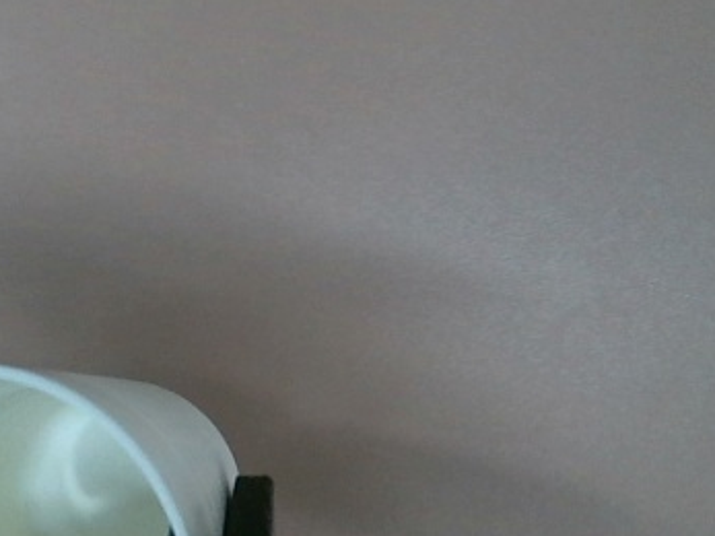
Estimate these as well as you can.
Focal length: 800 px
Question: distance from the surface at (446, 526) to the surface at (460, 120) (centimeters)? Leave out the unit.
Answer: 12.6

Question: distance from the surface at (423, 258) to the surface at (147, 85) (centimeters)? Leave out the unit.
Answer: 10.6

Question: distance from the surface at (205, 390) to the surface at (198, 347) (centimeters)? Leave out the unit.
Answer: 1.4

